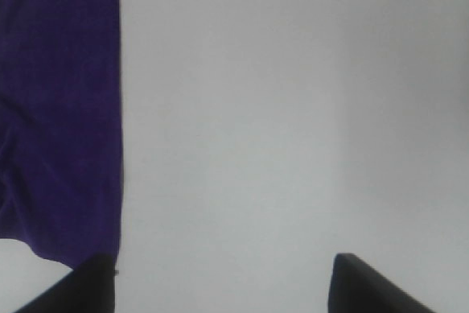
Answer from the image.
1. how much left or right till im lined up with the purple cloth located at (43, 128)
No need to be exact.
Close to 14 centimetres to the left.
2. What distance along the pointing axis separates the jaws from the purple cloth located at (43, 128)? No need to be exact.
That'd be 21 centimetres.
